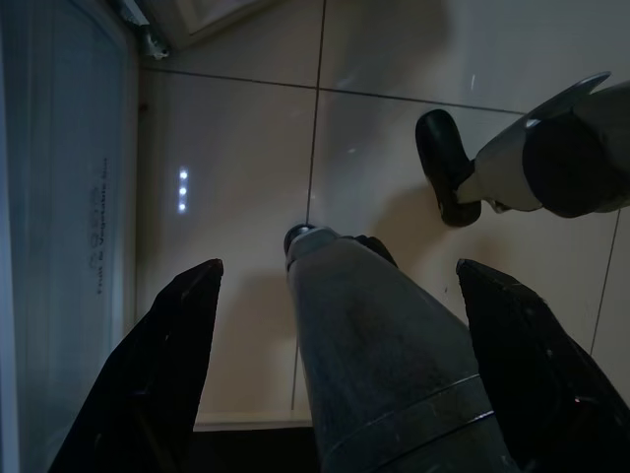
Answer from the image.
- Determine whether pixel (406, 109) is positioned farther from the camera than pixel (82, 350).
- Yes
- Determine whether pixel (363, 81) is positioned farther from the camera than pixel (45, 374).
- Yes
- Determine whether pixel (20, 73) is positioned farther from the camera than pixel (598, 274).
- No
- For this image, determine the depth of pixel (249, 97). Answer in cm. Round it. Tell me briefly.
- In camera coordinates, pixel (249, 97) has a depth of 58cm.
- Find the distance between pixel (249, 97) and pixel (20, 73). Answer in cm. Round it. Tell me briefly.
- A string stretched from pixel (249, 97) to pixel (20, 73) would measure 33cm.
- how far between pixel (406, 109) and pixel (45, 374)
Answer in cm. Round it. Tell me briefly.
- Measured point to point, pixel (406, 109) and pixel (45, 374) are 57cm apart.
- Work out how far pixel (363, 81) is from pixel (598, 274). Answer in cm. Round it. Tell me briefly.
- The distance of pixel (363, 81) from pixel (598, 274) is about 56cm.
